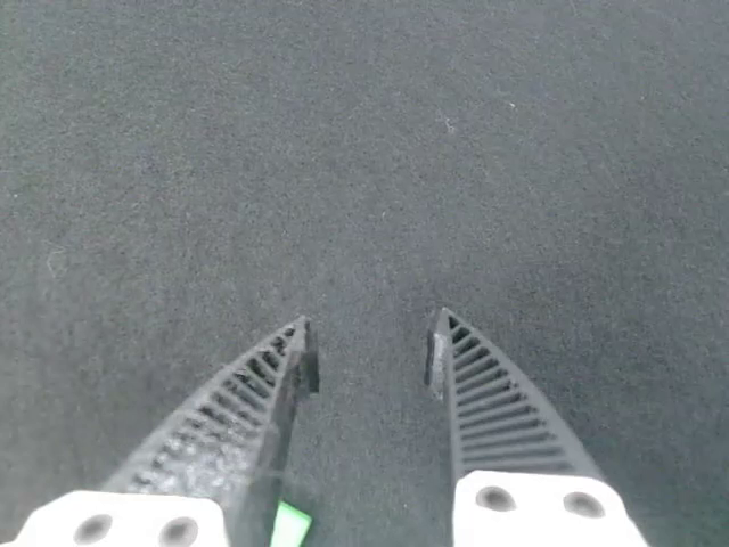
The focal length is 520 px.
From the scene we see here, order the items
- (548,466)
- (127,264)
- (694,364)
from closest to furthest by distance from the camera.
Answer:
(548,466)
(694,364)
(127,264)

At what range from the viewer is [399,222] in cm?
19.4

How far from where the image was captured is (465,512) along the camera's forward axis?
0.077m

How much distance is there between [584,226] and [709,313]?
4.9 cm

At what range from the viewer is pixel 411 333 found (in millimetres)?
180

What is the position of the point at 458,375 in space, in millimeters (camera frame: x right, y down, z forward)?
(22, 24, 112)

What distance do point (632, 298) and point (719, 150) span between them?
0.068 m

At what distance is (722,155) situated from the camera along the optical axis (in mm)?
191

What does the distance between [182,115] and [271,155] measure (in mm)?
45

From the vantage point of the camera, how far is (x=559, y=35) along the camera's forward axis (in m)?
0.215

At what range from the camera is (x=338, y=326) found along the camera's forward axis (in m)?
0.183

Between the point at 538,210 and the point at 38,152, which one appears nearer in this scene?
the point at 538,210

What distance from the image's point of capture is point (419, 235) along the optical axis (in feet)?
0.628

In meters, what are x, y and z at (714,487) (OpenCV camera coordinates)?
(0.108, 0.067, 0.156)

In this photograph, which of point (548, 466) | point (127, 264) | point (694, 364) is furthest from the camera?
point (127, 264)

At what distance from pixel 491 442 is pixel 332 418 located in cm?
8.9

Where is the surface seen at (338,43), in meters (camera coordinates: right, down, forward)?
(-0.008, -0.096, 0.225)

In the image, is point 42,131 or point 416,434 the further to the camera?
point 42,131

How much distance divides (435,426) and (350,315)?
47mm

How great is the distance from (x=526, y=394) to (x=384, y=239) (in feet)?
0.325

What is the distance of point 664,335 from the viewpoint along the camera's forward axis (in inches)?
6.77

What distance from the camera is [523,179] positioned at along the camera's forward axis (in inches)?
7.67
